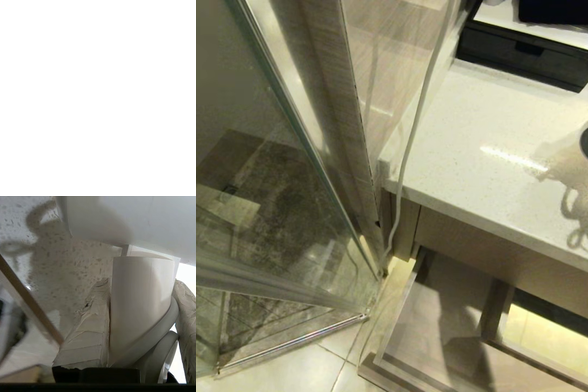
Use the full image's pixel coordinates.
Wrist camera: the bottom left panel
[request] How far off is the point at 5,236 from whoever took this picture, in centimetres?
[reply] 19.5
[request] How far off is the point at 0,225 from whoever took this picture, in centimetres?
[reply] 19.1
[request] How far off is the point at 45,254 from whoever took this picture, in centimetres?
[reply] 19.9
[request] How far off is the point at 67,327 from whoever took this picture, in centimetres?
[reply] 23.6
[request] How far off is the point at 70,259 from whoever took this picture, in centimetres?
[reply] 19.9
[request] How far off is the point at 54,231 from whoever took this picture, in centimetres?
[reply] 18.8
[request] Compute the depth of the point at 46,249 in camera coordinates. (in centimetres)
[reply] 19.7
